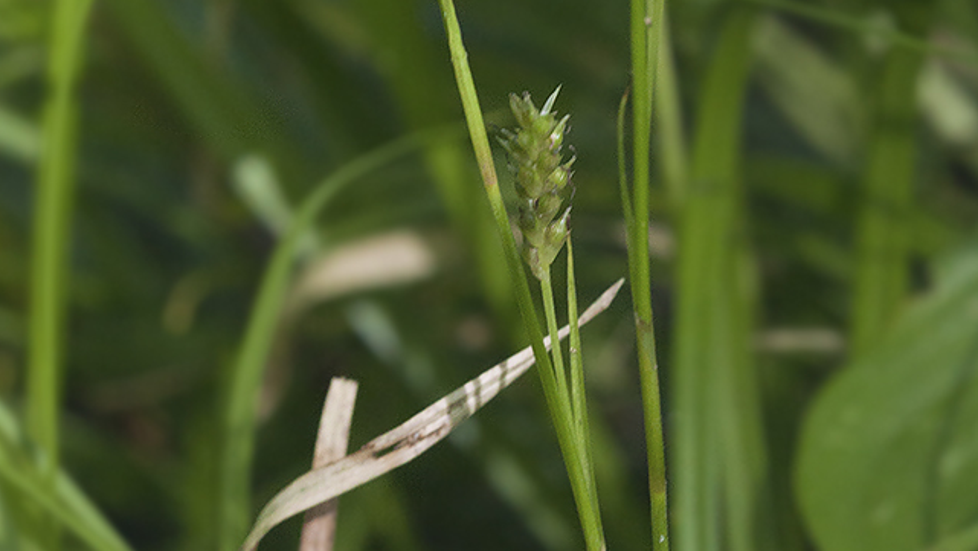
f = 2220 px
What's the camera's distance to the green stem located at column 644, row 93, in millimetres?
Approximately 144 mm.
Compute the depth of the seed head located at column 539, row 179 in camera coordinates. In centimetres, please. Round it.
I'd say 14 cm.
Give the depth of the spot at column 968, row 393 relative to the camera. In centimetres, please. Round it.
22 cm or so.
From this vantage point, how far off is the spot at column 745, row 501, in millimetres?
I'd say 227 mm.
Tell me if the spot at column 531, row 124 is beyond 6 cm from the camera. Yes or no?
yes
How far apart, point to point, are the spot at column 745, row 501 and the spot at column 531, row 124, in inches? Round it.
roughly 4 in
